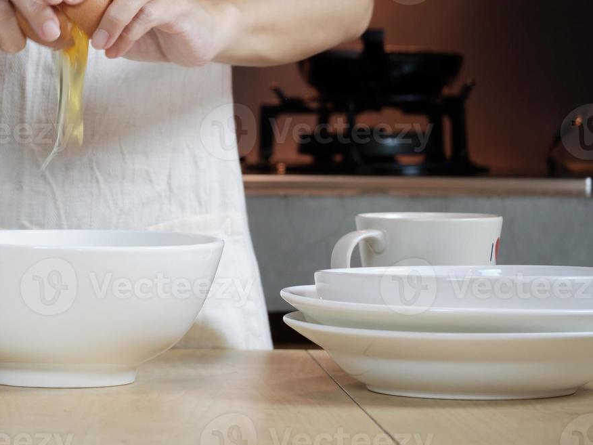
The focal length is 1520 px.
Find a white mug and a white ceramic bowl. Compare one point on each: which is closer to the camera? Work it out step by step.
White mug: pixel (420, 240), depth: about 99.9 cm
White ceramic bowl: pixel (59, 299), depth: about 86.1 cm
Comparison: 86.1 < 99.9
Closer to the camera: white ceramic bowl
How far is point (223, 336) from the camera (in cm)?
117.9
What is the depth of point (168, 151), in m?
1.252
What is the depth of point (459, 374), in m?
0.842
